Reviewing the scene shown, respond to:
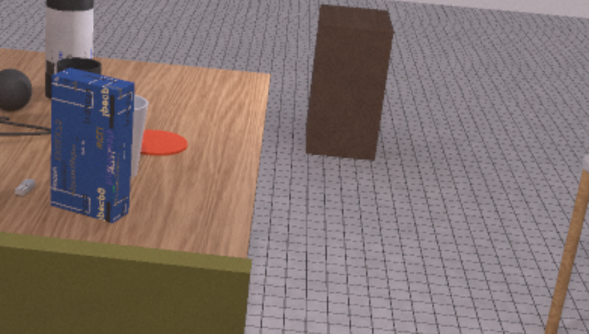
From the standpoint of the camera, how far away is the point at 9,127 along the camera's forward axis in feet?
5.03

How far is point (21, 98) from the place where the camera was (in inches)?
61.80

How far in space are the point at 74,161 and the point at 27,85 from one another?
0.37 metres

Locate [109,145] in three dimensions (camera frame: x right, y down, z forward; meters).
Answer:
(-0.221, -0.026, 1.227)

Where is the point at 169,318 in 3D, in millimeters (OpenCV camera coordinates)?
(-80, 97, 656)

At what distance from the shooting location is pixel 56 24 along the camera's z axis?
161.8cm

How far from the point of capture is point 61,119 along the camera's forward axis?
1243mm

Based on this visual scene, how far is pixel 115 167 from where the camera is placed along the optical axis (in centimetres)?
123.4

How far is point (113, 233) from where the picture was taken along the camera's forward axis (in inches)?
48.67

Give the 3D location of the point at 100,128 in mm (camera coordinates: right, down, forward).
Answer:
(-231, -46, 1225)

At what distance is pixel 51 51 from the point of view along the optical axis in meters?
1.64

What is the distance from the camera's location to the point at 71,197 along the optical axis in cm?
127.3

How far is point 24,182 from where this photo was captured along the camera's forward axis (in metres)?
1.32
